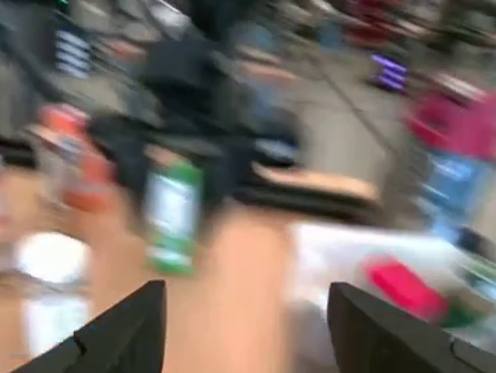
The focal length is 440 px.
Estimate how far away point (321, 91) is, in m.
5.09
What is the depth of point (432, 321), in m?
0.40
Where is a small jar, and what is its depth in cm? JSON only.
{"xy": [50, 254], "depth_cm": 33.2}
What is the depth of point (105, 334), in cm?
7.5
